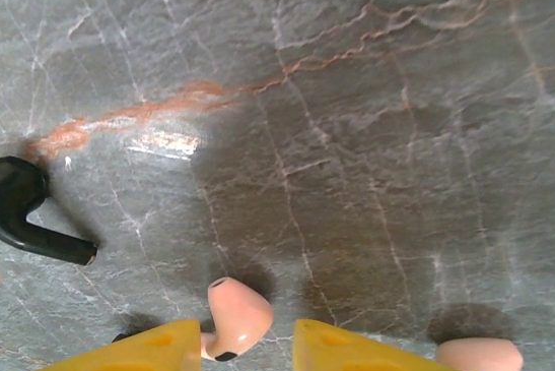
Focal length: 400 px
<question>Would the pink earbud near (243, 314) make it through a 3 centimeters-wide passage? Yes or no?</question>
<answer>yes</answer>
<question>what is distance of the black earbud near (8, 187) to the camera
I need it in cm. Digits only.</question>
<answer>8.8</answer>
